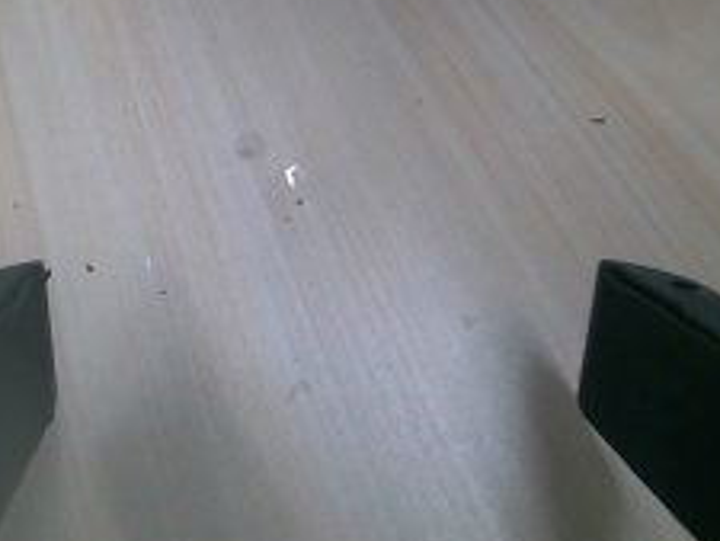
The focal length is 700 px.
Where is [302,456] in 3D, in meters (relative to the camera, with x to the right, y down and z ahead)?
(-0.009, 0.029, 0.108)

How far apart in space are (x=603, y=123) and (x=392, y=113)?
40 mm

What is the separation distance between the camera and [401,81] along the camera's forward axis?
0.142 m

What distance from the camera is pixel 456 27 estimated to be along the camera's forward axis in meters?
0.150

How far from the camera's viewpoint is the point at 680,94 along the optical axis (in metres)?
0.145

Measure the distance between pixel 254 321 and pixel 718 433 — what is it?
2.67 inches

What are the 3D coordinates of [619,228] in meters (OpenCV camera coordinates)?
(0.045, -0.007, 0.130)

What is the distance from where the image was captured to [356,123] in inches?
5.39

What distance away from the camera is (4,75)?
13.6 centimetres

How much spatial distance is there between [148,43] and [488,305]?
88mm

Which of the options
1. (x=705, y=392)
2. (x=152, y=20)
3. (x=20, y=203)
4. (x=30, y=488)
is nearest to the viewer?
(x=705, y=392)

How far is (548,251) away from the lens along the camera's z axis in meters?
0.127

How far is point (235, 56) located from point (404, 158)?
0.043 metres

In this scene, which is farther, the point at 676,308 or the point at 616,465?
the point at 616,465

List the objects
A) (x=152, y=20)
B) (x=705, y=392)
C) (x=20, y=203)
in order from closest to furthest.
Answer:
1. (x=705, y=392)
2. (x=20, y=203)
3. (x=152, y=20)

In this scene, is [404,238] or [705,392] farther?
[404,238]

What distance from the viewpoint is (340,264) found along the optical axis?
0.123 metres

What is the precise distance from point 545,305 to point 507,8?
6.9 centimetres

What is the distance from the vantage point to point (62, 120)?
5.21 inches

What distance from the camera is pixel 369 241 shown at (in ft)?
0.411

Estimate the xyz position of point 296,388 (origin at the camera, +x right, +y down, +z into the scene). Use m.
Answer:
(-0.011, 0.019, 0.112)

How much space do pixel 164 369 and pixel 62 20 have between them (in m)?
0.085

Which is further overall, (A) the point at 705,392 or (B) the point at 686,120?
(B) the point at 686,120
